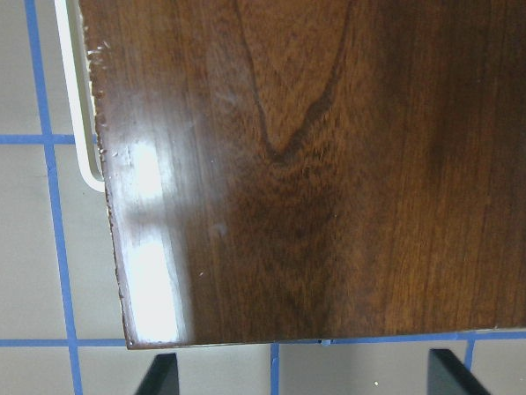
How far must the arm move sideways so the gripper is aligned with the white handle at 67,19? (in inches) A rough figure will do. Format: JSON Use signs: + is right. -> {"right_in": -6}
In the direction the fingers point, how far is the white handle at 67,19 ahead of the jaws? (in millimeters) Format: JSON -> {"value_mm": 144}
